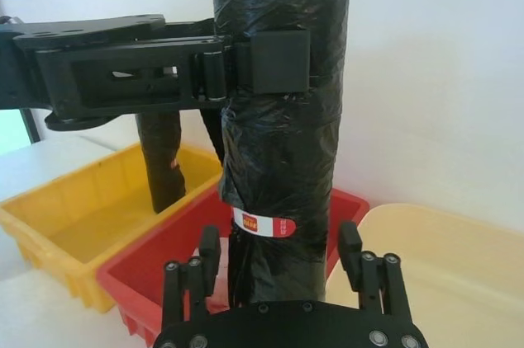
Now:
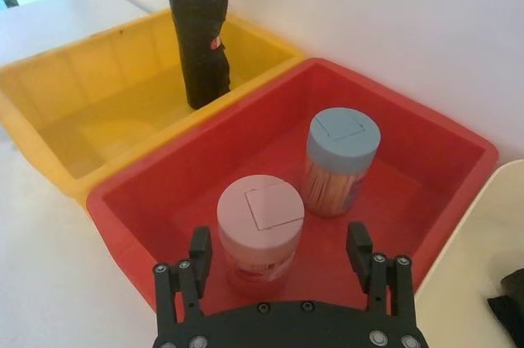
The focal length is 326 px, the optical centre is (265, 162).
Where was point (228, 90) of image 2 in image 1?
[184, 195]
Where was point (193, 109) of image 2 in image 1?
[159, 212]
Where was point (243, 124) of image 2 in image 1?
[200, 214]
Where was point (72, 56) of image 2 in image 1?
[62, 186]
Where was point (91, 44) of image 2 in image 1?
[77, 176]
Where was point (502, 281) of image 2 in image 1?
hidden
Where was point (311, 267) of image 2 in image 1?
hidden
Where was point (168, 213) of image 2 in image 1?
[150, 288]
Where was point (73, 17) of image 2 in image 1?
[47, 160]
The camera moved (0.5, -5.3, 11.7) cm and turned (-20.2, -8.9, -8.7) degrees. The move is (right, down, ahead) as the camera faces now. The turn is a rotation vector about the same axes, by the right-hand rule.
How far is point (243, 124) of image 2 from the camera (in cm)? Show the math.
Same point in image 1: (200, 214)
Lens distortion: small
Without the rotation = (200, 214) rotated by (20.2, 8.9, 8.7) degrees = (253, 92)
Disparity in y = 92 - 124 = -32 px
Pixels from centre = 92 - 162 = -70 px
Depth = (focal length * move down - pixels from centre * move ahead) / disparity = (326 * (-5.3) - (-70) * 11.7) / (-32) = (-1727.8 - (-819)) / (-32) = -908.8 / (-32) = 28.4 cm
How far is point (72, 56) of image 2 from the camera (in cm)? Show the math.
Same point in image 1: (62, 186)
Lens distortion: small
Without the rotation = (62, 186) rotated by (20.2, 8.9, 8.7) degrees = (126, 45)
Disparity in x = 126 - 72 = 54 px
Pixels from centre = 126 - 265 = -139 px
Depth = (focal length * move right - pixels from centre * move ahead) / disparity = (326 * 0.5 - (-139) * 11.7) / 54 = (163 - (-1626.3)) / 54 = 1789.3 / 54 = 33.1 cm
